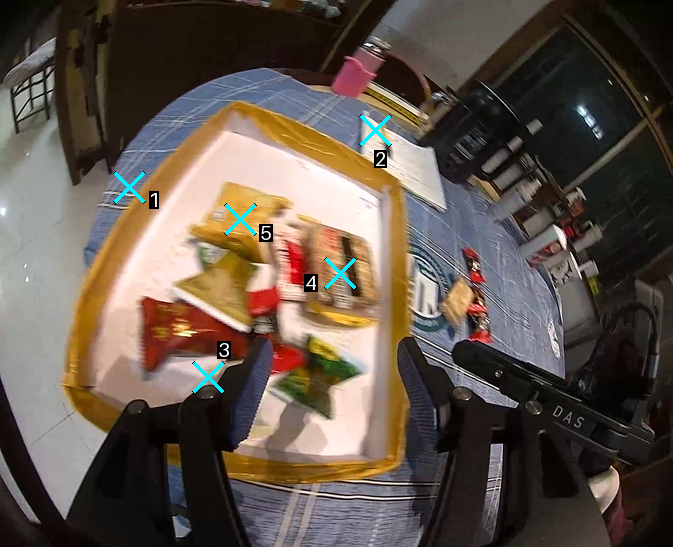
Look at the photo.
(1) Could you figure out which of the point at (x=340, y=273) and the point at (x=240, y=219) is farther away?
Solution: The point at (x=340, y=273)
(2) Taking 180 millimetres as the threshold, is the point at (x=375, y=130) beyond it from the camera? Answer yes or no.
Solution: Yes
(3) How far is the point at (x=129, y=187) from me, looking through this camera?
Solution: 193 millimetres
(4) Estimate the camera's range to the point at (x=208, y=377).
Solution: 149 millimetres
